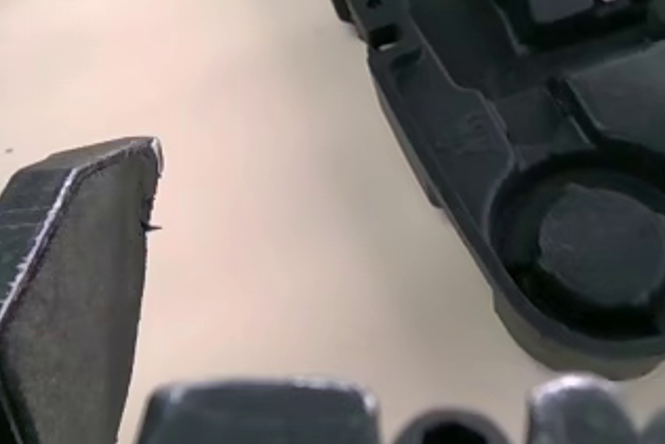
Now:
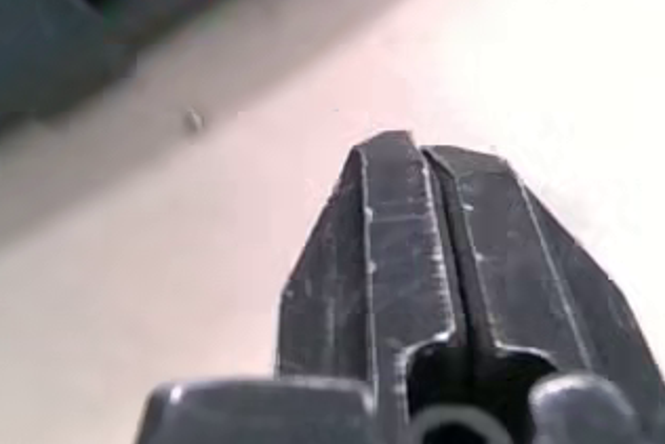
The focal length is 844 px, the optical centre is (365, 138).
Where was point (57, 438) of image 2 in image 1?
out of view
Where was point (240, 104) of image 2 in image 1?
out of view
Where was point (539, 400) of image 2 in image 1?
on the gripper
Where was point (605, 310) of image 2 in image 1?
on the gripper
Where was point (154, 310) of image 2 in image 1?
out of view
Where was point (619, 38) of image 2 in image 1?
out of view
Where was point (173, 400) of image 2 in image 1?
on the gripper
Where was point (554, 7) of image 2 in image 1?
out of view
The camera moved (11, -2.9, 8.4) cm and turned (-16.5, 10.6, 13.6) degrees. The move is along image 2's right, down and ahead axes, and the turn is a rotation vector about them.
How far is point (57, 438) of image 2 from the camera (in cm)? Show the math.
In image 1: out of view, so can't triangulate
Depth by eye: about 13.1 cm
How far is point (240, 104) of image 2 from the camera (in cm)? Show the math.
In image 1: out of view, so can't triangulate
Depth by eye: about 14.8 cm
